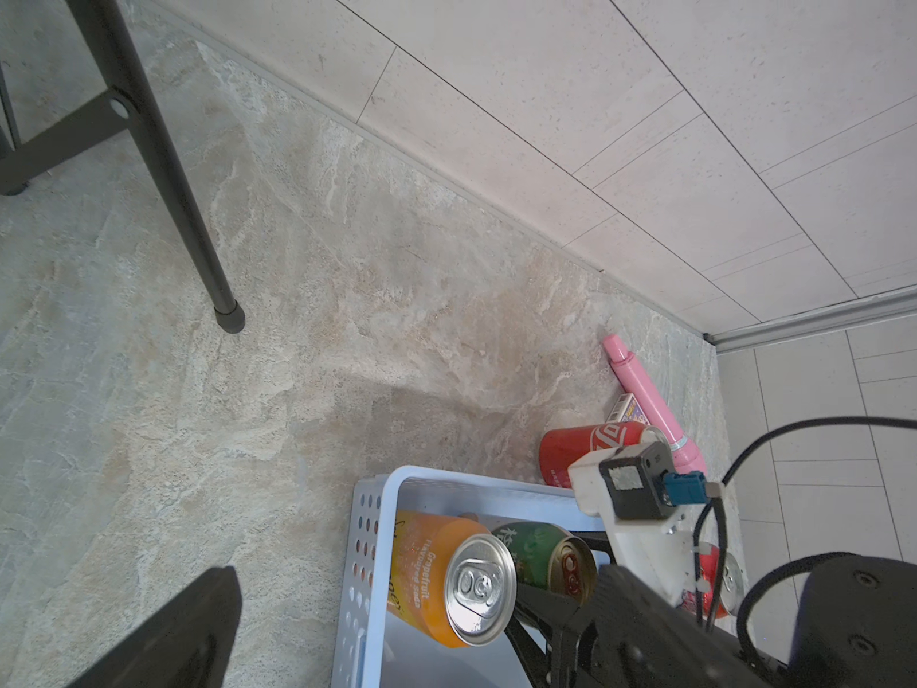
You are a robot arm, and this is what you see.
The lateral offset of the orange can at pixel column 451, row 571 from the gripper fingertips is 0.018 m to the right.
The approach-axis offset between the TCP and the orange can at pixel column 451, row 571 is 0.075 m.
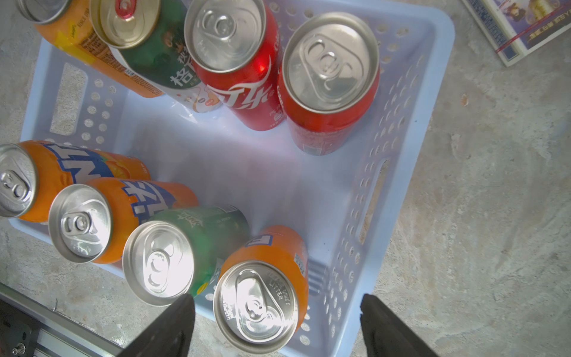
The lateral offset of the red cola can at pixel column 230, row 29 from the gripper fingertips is 0.031 m to the left.
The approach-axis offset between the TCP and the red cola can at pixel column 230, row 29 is 0.094 m.
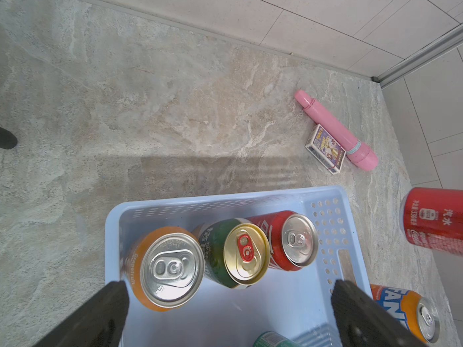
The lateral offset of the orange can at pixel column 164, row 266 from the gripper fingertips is 0.054 m to the left.
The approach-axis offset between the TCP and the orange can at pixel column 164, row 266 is 0.062 m.
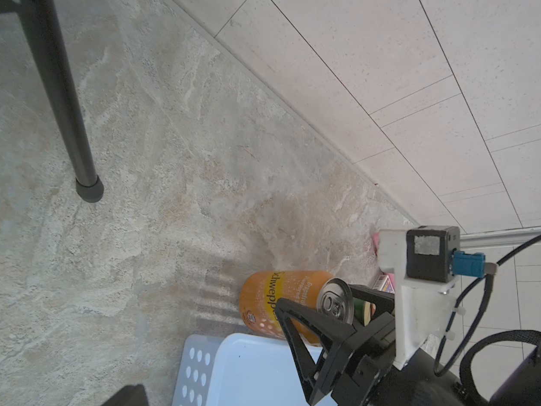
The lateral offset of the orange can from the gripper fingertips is 0.029 m to the right.
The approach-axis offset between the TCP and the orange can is 0.139 m.
